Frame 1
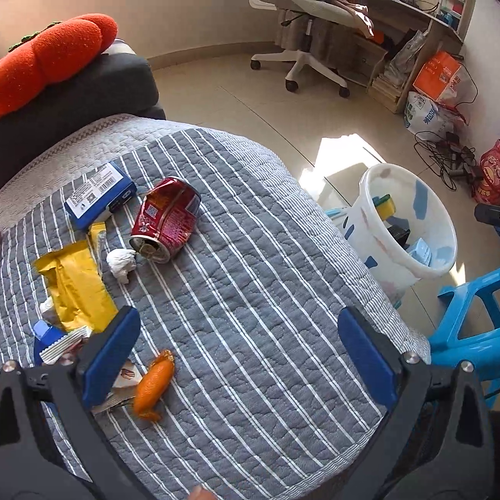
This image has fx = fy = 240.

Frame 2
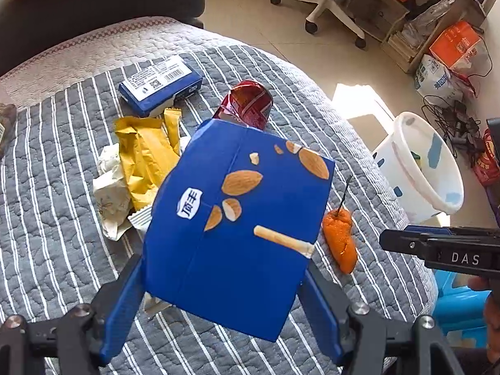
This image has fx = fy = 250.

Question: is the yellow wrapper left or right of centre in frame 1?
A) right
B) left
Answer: B)

